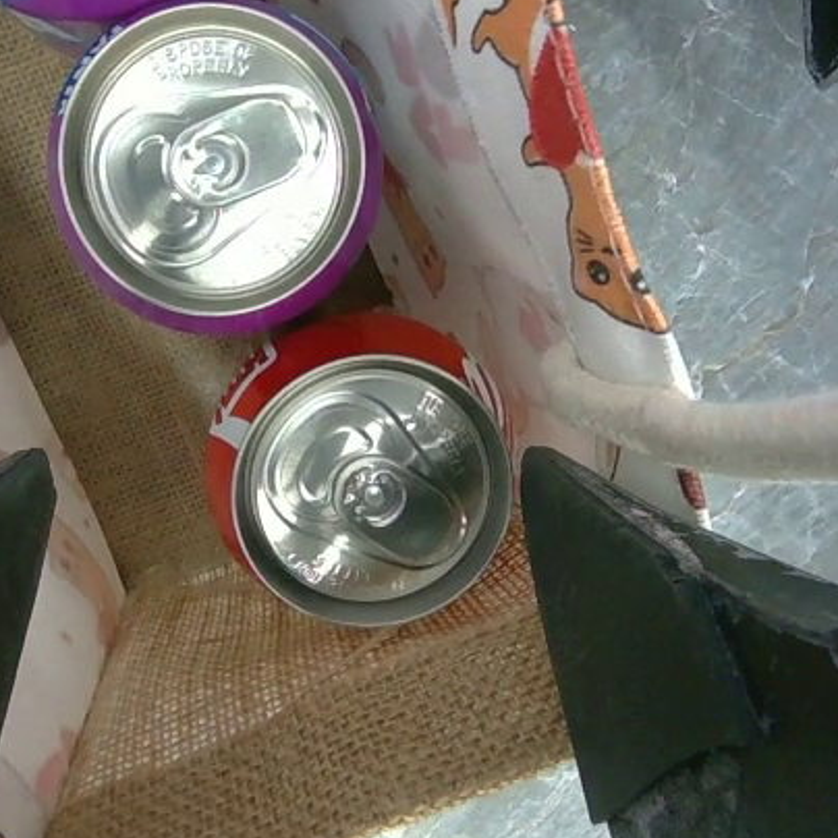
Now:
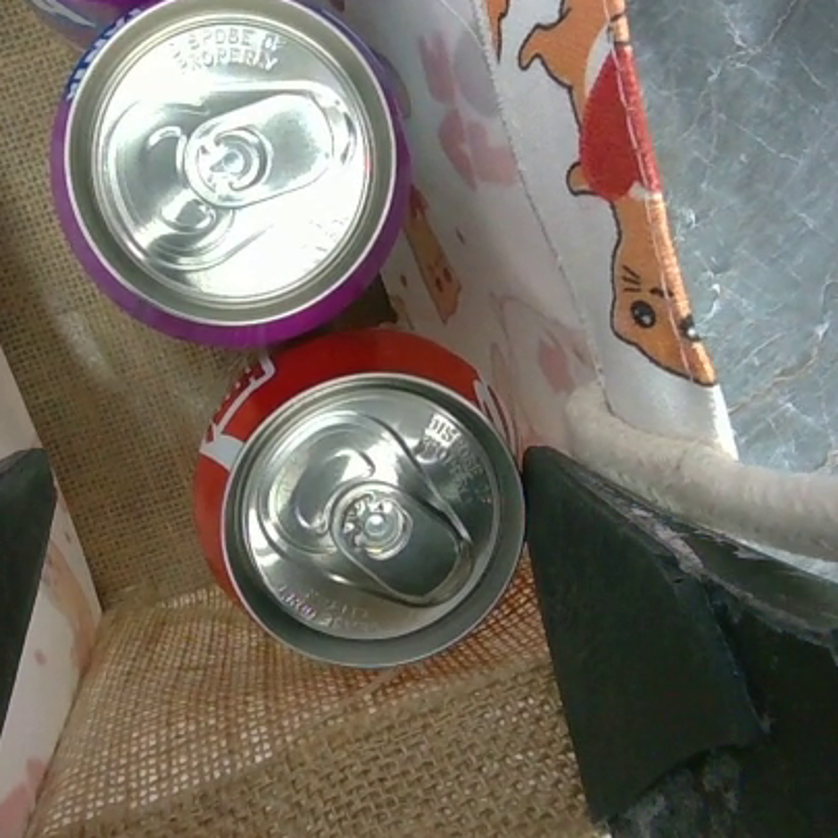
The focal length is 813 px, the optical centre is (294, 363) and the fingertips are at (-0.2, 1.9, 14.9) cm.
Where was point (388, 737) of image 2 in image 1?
[387, 685]
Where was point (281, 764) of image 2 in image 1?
[289, 716]
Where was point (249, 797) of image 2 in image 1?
[262, 748]
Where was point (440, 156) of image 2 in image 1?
[414, 139]
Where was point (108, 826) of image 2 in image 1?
[136, 784]
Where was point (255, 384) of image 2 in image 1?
[259, 369]
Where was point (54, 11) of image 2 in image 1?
[43, 30]
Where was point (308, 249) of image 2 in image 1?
[289, 241]
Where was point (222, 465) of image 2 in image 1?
[232, 445]
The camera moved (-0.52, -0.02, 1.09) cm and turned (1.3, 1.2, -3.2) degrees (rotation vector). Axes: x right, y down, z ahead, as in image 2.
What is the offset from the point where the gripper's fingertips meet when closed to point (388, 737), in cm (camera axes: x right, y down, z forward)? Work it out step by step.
In image 1: (387, 685)
Lens distortion: small
With the camera's turn undone = (387, 685) rotated by (-1.3, -1.2, 3.2) degrees = (352, 710)
Shift in x = 352 - 388 = -36 px
Pixels from centre = 352 - 294 = 58 px
Depth = (focal length * move right - pixels from centre * move ahead) / shift = (813 * (-0.52) - 58 * 1.09) / (-36) = (-422.76 - 63.22) / (-36) = -485.98 / (-36) = 13.5 cm
Right of the camera = (x - centre x) * depth / focal length = (388 - 294) * 13.5 / 813 = 1.6 cm
Down from the camera = (y - centre y) * depth / focal length = (737 - 363) * 13.5 / 813 = 6.2 cm
From the fingertips = (right, down, depth) - fingertips = (1.6, 6.2, 13.5) - (-0.2, 1.9, 14.9) = (1.8, 4.3, -1.4) cm
Between the fingers? maybe
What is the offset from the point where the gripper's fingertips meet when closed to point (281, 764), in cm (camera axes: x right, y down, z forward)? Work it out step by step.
In image 1: (289, 716)
Lens distortion: small
With the camera's turn undone = (289, 716) rotated by (-1.3, -1.2, 3.2) degrees = (251, 737)
Shift in x = 251 - 281 = -30 px
Pixels from centre = 251 - 294 = -43 px
Depth = (focal length * move right - pixels from centre * move ahead) / shift = (813 * (-0.52) - (-43) * 1.09) / (-30) = (-422.76 - (-46.87)) / (-30) = -375.89 / (-30) = 12.5 cm
Right of the camera = (x - centre x) * depth / focal length = (281 - 294) * 12.5 / 813 = -0.2 cm
Down from the camera = (y - centre y) * depth / focal length = (764 - 363) * 12.5 / 813 = 6.2 cm
From the fingertips = (right, down, depth) - fingertips = (-0.2, 6.2, 12.5) - (-0.2, 1.9, 14.9) = (0.0, 4.3, -2.4) cm
Between the fingers? maybe
